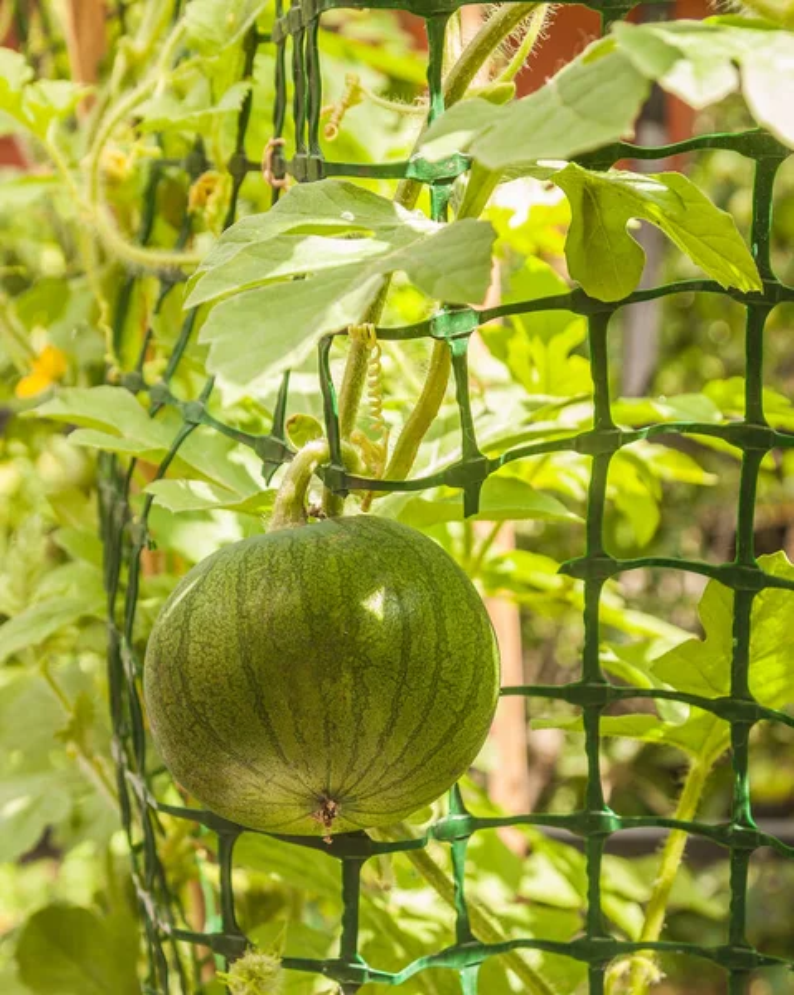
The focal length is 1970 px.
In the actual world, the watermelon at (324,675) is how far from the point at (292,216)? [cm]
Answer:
about 18.0cm
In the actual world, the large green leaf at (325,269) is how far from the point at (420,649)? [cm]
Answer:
about 16.7cm
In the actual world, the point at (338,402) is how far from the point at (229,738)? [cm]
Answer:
about 16.6cm
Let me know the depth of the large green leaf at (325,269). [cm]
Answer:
about 71.0cm
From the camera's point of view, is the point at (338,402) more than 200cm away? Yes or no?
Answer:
no
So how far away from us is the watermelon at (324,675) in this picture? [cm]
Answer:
about 77.6cm
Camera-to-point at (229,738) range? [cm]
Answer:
about 79.0cm
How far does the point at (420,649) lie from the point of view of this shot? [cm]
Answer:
about 78.9cm
